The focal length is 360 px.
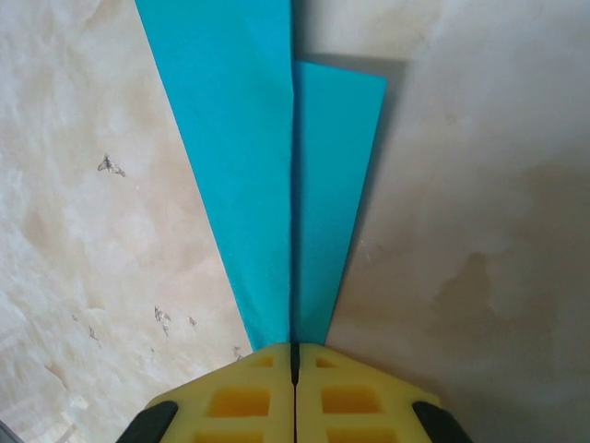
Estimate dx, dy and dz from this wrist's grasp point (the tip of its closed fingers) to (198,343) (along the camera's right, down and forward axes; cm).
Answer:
(-3.2, 0.3, 2.4)

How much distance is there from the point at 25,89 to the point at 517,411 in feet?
0.63

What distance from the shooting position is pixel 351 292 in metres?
0.08

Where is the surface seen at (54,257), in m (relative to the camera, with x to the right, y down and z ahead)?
(-0.110, 0.014, 0.164)

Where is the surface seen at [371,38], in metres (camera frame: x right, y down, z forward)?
(0.014, -0.035, 0.067)

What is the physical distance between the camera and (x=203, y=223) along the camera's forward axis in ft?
0.34

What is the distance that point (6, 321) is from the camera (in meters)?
0.22

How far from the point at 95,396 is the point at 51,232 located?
81mm

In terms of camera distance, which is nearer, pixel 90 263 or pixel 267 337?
pixel 267 337

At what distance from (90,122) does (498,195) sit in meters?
0.13

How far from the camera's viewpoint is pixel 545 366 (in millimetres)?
63

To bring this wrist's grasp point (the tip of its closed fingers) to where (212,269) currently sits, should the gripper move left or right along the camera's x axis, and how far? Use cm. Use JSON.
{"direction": "left", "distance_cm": 2.5}

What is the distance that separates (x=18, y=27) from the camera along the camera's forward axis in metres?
0.14

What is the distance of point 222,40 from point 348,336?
7.3 centimetres

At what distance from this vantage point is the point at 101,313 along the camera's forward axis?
150mm

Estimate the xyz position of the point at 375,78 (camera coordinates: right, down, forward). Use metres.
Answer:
(0.015, -0.027, 0.066)

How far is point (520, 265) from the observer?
0.203 feet

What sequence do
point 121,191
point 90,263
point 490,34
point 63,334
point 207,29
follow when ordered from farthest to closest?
point 63,334, point 90,263, point 121,191, point 207,29, point 490,34

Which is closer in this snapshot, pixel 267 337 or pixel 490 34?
pixel 490 34

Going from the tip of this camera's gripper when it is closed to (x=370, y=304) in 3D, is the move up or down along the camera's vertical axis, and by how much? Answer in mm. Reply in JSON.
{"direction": "up", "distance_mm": 18}

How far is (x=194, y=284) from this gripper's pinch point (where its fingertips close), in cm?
4.0

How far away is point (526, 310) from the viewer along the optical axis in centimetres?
6.3

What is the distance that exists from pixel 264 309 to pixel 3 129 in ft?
0.53

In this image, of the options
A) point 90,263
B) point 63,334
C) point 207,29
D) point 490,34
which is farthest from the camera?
point 63,334

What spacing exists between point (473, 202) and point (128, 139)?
10.1 cm

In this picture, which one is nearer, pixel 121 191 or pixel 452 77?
pixel 452 77

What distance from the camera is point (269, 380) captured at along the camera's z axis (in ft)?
0.23
